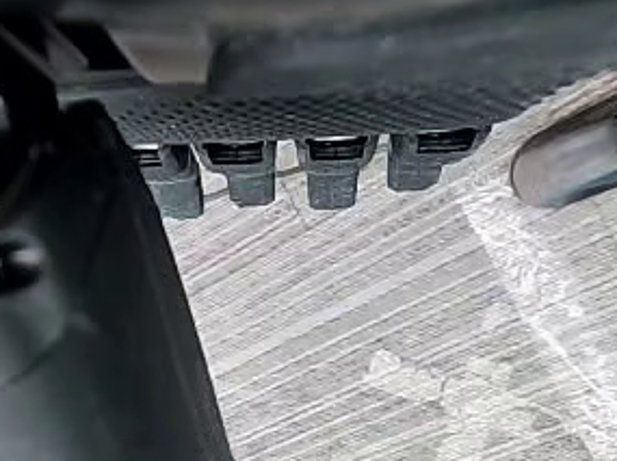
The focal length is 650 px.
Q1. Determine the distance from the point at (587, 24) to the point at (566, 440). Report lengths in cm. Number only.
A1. 62.7

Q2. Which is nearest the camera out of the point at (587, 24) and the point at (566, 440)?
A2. point at (587, 24)

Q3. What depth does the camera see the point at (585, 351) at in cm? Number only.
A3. 59.6

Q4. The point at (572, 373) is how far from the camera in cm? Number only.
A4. 60.1

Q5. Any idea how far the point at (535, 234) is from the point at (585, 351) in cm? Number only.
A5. 11.5

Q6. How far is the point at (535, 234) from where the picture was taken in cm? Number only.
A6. 60.1

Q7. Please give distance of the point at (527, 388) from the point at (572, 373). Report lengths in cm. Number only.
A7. 4.2

